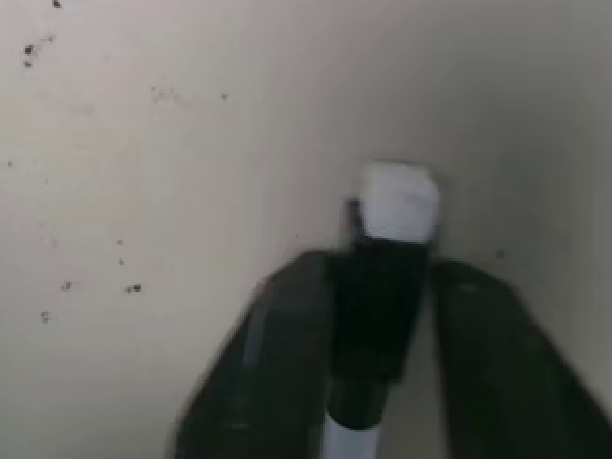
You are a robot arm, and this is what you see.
Operator: What depth would a depth sensor at the camera report for the black cap near (381, 280)? Roughly is fine.
Robot: 12cm
Operator: Range to point (100, 331)? Roughly is fine.
Robot: 13cm
Operator: Can you tell me whether point (478, 327) or point (127, 406) is closer to the camera?
Robot: point (478, 327)
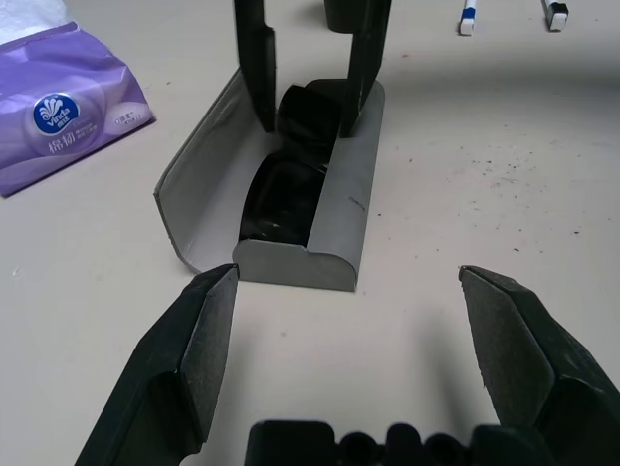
Operator: What depth would a depth sensor at the camera report for the sunglasses near (292, 164)? Roughly is fine.
Robot: 20cm
Operator: Range to point (603, 200)? Roughly is fine.
Robot: 19cm
Operator: Can you tell me whether point (232, 61) or the open case near (336, 209) is closer to the camera?
Robot: the open case near (336, 209)
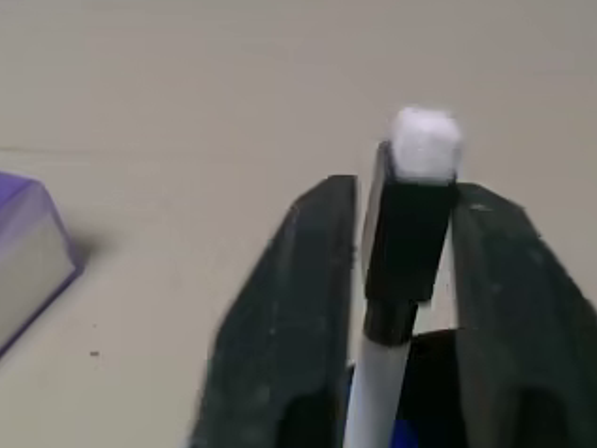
Operator: What depth would a depth sensor at the camera report for the white pen near (409, 245)? Roughly is fine.
Robot: 11cm
Operator: Range to point (552, 279)? Roughly is fine.
Robot: 9cm
Operator: Can you tell me whether point (113, 31) or point (469, 228) is closer to the camera?
Robot: point (469, 228)
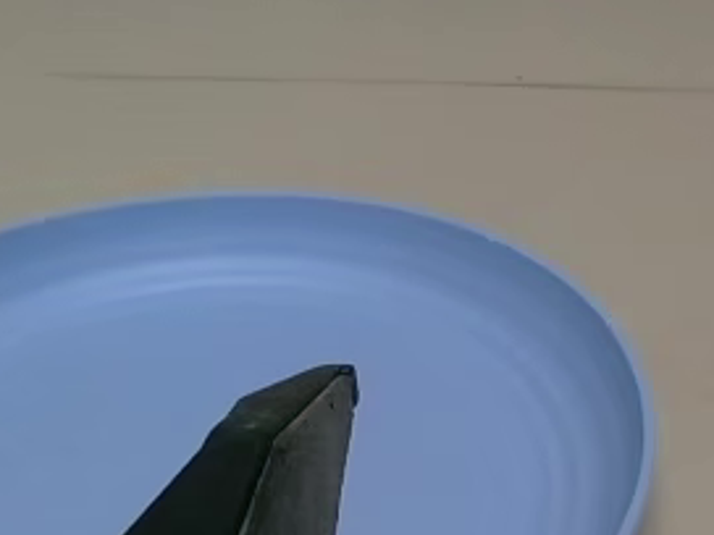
Operator: What depth would a depth sensor at the camera report for point (536, 457)? Roughly is fine.
Robot: 21cm
Operator: Range to point (468, 268)? Roughly is fine.
Robot: 27cm
Operator: Can you tell me whether point (169, 355) or point (6, 66) is closer to the camera?
Robot: point (169, 355)
